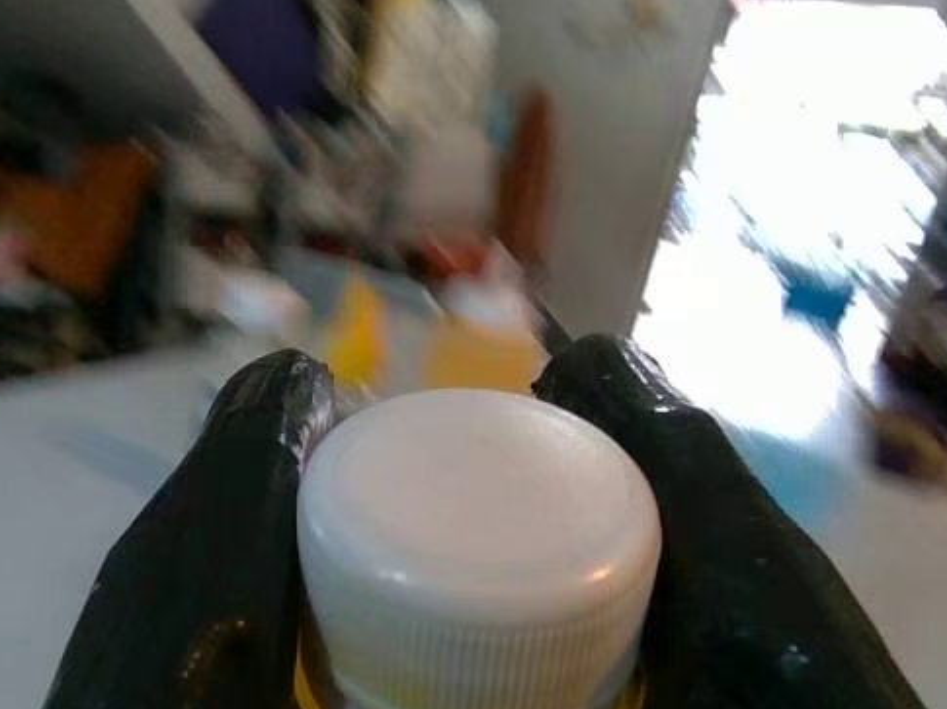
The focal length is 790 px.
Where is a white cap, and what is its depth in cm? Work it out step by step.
Pixel: (481, 534)
Endpoints: (307, 584), (651, 584)
Apparent span = 651 - 307 = 344 px
Real span: about 2.6 cm
Depth = focal length * real span / apparent span = 790 * 2.6 / 344 = 6.0 cm
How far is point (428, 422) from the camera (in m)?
0.071
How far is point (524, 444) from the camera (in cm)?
6.8
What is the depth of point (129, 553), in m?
0.062
